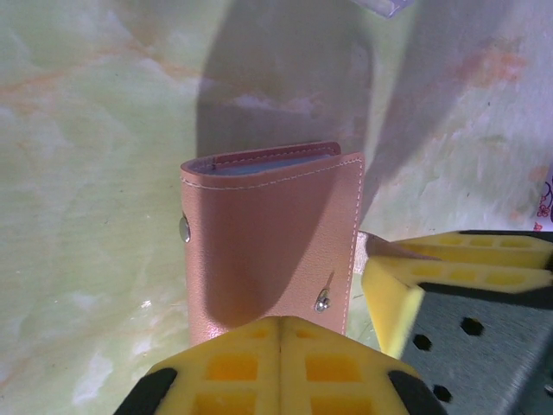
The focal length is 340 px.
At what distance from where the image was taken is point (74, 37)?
73 millimetres

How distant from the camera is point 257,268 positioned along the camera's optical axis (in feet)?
0.302

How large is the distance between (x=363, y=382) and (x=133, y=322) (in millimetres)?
68

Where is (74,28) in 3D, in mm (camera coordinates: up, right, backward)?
(38, -44, -73)

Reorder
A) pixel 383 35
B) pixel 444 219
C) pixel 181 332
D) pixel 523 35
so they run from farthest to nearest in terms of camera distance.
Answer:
1. pixel 523 35
2. pixel 444 219
3. pixel 383 35
4. pixel 181 332

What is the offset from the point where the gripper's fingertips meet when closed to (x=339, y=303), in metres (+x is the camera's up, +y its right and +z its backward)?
(-0.008, 0.024, -0.038)

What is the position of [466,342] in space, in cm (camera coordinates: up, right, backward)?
(-4.0, 5.6, -10.0)

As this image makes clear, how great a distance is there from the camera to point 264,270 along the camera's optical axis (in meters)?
0.094

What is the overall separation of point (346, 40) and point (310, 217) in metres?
0.077

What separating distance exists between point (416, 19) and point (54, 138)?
0.166 meters

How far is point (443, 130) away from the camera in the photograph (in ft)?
0.703

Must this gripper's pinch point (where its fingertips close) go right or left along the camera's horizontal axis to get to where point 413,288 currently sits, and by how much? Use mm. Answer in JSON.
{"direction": "right", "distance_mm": 42}

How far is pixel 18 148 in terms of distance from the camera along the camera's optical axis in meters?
0.070

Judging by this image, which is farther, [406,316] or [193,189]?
[406,316]

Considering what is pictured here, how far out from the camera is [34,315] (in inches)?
3.12

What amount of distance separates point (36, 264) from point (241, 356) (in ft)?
0.169

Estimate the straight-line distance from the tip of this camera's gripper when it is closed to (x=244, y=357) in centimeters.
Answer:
2.5

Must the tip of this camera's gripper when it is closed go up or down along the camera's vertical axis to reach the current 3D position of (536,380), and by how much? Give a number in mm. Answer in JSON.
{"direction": "down", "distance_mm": 18}

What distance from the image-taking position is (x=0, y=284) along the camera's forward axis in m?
0.074

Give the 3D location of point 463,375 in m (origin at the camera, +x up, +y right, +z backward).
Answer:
(-0.051, 0.057, -0.102)

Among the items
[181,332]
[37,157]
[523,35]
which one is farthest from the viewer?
[523,35]

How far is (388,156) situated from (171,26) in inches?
4.88

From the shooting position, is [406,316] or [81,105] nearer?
[81,105]

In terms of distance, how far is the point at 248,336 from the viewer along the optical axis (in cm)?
7.8

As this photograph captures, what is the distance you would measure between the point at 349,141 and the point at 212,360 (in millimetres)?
109

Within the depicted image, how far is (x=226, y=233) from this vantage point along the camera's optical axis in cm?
8.4

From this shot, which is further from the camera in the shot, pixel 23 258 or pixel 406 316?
pixel 406 316
